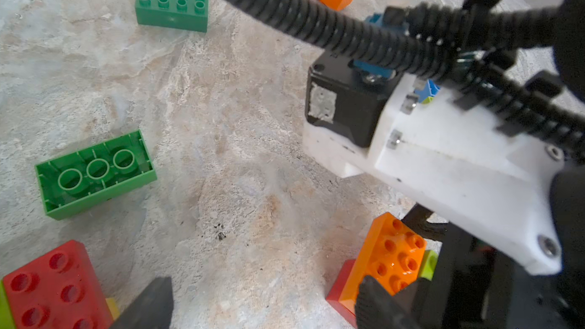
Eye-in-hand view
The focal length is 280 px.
hand lateral shift for the green brick at pixel (95, 174) - Left: 11.1 centimeters
forward TCP travel left to the green brick at pixel (95, 174) - 8.9 centimeters
